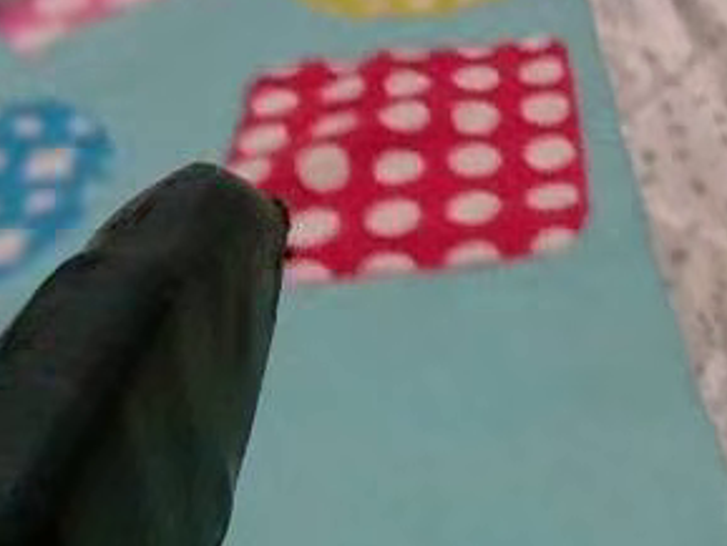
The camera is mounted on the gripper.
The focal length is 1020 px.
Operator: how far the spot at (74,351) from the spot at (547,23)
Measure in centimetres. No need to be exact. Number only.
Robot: 40
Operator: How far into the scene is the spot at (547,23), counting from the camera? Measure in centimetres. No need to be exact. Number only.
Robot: 44
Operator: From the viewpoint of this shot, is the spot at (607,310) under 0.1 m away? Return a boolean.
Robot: false
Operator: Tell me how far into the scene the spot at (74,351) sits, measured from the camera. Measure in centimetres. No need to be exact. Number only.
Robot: 7
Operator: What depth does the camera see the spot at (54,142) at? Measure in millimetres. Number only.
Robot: 420
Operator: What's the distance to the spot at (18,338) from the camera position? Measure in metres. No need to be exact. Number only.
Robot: 0.07
